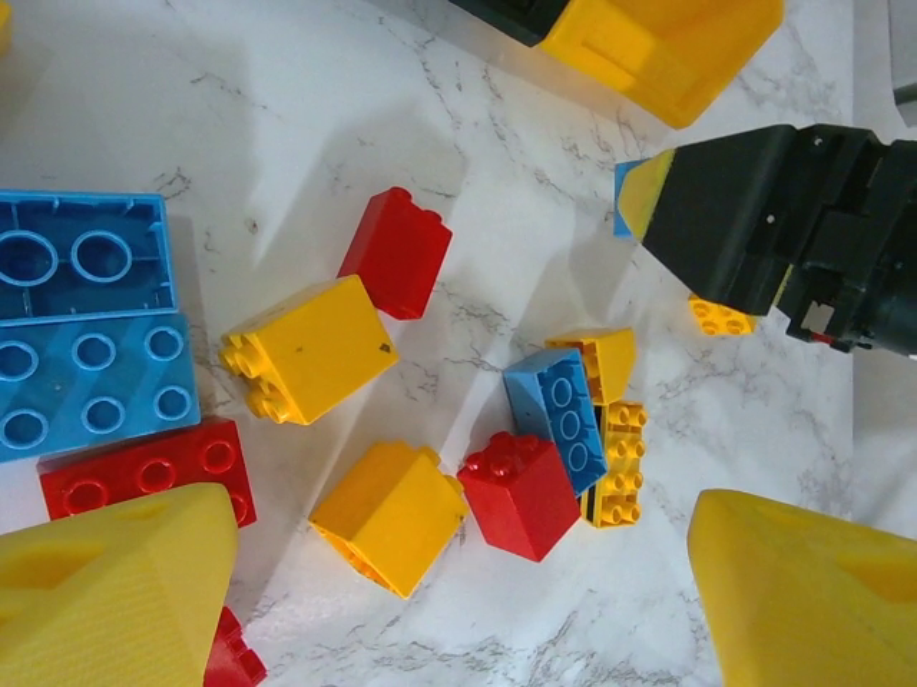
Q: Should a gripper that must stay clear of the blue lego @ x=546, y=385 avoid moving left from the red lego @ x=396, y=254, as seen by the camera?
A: No
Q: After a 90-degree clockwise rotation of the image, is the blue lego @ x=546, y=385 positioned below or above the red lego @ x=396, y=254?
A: Below
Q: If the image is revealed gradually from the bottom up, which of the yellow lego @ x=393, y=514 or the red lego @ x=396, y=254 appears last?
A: The red lego
